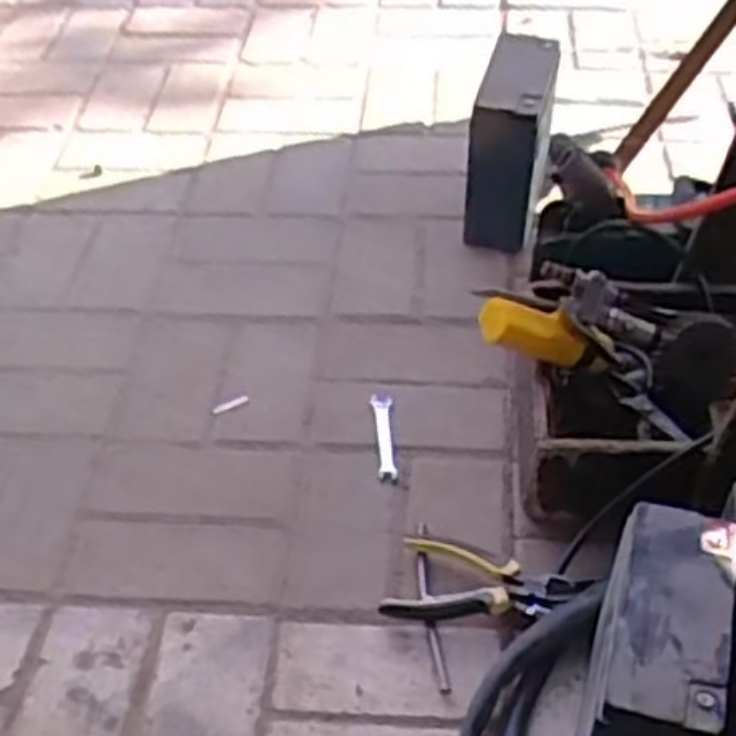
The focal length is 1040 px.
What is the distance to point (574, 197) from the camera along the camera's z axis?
1.07 metres

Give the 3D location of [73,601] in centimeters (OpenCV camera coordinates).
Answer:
(-25.6, 20.3, 87.9)

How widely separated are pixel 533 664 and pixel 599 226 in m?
0.45

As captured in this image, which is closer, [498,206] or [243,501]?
[243,501]

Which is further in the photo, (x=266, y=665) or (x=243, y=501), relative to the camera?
(x=243, y=501)

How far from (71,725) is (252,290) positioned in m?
0.55

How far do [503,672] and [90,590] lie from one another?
14.36 inches

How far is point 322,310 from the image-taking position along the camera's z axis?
1171 millimetres

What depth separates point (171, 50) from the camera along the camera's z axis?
1.61 metres

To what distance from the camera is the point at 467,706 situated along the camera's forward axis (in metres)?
0.80

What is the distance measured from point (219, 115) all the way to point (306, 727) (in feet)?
3.05

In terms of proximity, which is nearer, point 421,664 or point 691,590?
point 691,590

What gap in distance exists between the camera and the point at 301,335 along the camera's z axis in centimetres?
114.3

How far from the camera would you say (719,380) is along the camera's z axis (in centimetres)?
96.6

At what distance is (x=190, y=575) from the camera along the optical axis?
0.89 m

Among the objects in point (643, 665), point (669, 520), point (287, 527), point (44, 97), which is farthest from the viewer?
point (44, 97)

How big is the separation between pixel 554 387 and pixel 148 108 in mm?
794

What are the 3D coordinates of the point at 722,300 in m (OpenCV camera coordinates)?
(0.329, -0.058, 1.001)

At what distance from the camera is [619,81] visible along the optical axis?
151.1 centimetres

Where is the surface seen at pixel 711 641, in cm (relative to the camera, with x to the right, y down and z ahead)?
(21.6, 17.2, 64.0)

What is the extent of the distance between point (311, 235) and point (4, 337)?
368 millimetres

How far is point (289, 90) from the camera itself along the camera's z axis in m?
1.50

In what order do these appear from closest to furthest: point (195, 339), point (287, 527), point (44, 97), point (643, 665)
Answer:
1. point (643, 665)
2. point (287, 527)
3. point (195, 339)
4. point (44, 97)
